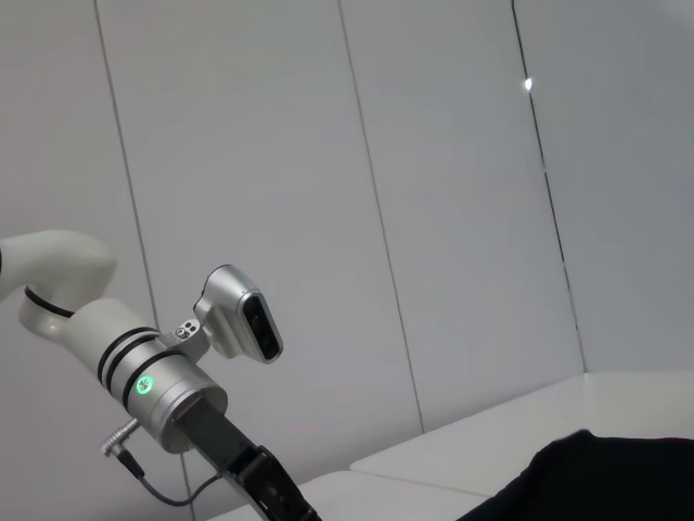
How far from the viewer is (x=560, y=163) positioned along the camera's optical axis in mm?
1246

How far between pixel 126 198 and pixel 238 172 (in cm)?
16.8

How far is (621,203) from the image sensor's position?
1.16 meters

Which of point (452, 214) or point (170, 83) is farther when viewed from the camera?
point (452, 214)

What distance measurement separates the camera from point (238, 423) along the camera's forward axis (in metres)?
0.92

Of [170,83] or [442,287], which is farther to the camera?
[442,287]

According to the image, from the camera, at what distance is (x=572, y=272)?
1.26 m

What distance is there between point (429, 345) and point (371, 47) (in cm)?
52.0

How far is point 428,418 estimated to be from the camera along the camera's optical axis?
3.574 feet

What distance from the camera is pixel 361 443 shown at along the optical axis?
1.02 meters

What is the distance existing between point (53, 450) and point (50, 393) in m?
0.07

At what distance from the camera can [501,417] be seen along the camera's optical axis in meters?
1.04

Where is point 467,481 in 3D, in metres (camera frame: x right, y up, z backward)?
(0.134, -0.254, -0.769)

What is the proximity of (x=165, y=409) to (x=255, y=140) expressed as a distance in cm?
58.3

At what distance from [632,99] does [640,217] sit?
0.20 m

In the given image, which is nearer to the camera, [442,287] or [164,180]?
[164,180]

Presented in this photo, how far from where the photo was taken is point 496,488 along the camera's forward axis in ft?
2.37

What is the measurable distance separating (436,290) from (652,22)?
0.56m

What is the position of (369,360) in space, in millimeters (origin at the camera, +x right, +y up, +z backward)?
(26, -157, -1049)

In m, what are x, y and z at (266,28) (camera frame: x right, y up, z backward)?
(-0.137, 0.369, -1.042)

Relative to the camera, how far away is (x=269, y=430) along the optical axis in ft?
3.10
